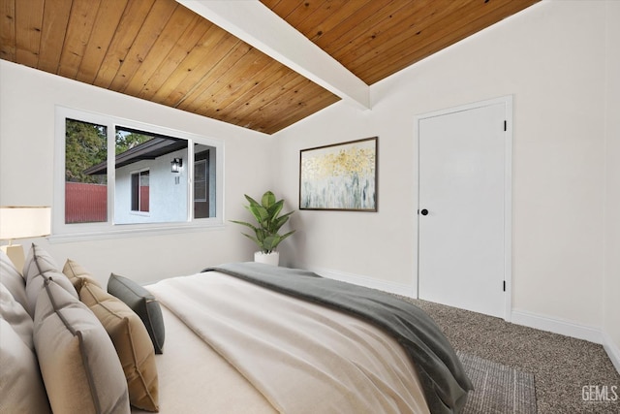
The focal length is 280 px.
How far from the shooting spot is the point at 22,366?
0.59 metres

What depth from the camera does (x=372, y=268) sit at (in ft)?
11.9

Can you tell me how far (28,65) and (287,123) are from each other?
2.91 m

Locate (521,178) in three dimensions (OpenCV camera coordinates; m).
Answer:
(1.96, -0.26, 2.61)

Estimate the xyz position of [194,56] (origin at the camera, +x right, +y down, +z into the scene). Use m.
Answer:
(-1.09, -1.42, 2.67)

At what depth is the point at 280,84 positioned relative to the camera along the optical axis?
336 centimetres

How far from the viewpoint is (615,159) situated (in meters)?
2.04

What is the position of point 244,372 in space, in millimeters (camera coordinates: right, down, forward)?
(-205, 518, 883)

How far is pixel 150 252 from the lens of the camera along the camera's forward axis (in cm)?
333

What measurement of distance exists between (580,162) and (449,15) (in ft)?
5.57

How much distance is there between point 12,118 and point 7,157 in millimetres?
340

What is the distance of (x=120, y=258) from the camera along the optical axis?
310 cm

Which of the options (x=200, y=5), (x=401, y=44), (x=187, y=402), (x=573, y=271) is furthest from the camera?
(x=401, y=44)

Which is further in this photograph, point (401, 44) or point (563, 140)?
point (401, 44)

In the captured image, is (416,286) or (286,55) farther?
(416,286)

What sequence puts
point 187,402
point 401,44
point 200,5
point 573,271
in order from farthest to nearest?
point 401,44 > point 573,271 > point 200,5 > point 187,402

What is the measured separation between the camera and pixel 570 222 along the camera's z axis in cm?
239

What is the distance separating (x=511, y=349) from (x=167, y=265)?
11.7ft

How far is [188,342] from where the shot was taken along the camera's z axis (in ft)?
3.70

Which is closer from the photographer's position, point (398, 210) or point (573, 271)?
point (573, 271)

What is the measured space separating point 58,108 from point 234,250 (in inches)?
101

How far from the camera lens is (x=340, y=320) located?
1.26 metres

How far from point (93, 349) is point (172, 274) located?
3187 millimetres
